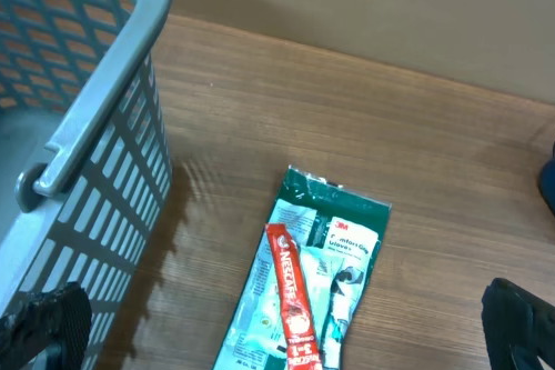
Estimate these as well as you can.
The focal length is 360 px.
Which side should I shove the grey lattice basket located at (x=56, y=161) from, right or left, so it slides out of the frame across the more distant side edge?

Left

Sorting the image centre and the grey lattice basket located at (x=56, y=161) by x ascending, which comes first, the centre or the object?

The object

